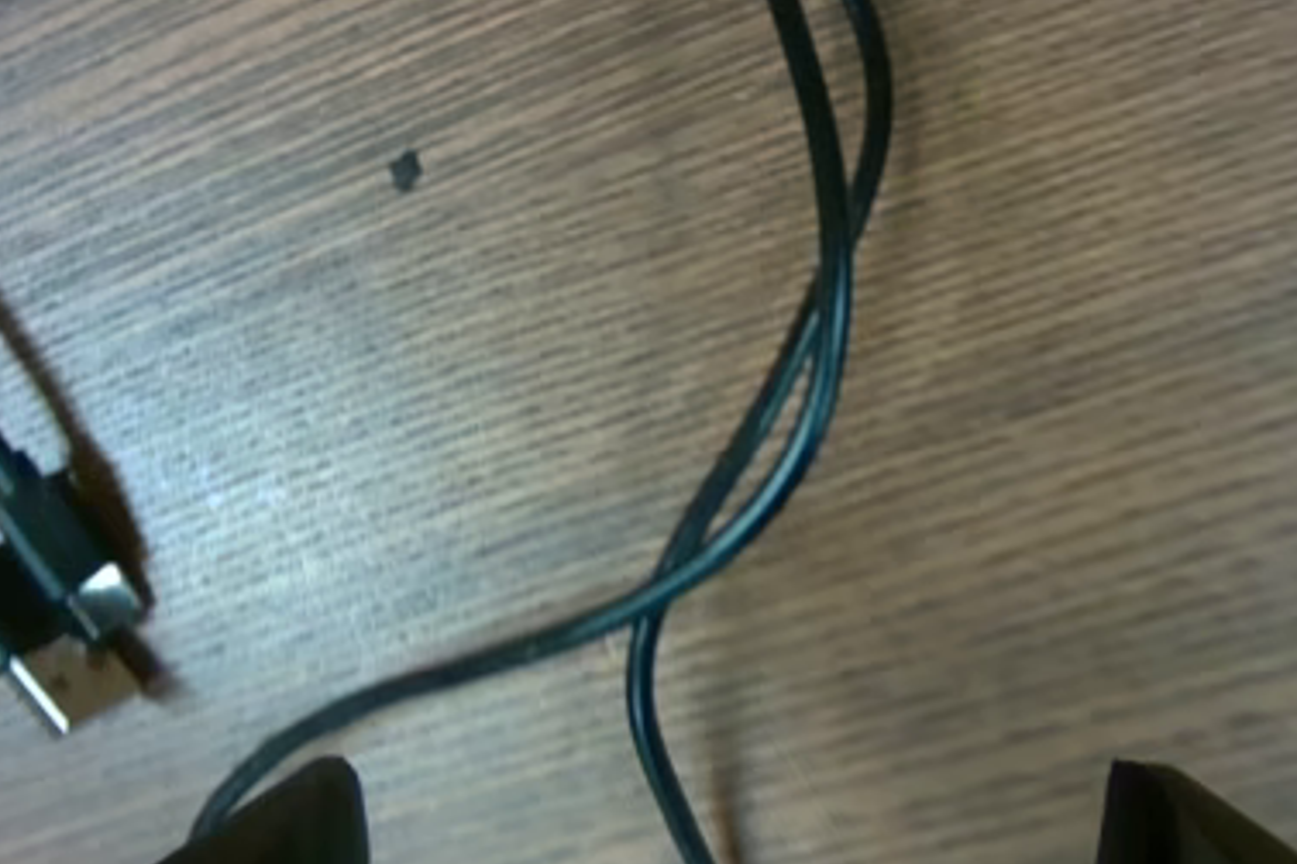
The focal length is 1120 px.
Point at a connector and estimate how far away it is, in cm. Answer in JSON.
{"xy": [53, 531], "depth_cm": 15.4}
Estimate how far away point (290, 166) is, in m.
0.155
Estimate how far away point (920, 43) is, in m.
0.143
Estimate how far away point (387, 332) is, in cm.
15.4
